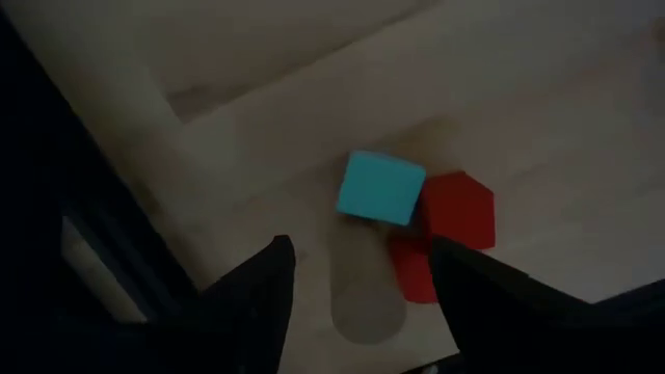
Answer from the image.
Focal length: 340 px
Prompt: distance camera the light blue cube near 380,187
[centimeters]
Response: 15.6 centimeters

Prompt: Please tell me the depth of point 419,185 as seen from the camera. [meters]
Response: 0.156 meters

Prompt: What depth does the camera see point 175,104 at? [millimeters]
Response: 159 millimeters

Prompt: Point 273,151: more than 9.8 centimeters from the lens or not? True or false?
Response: True

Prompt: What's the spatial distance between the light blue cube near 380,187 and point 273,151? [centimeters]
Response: 5.6 centimeters

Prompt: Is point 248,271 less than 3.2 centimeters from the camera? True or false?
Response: False

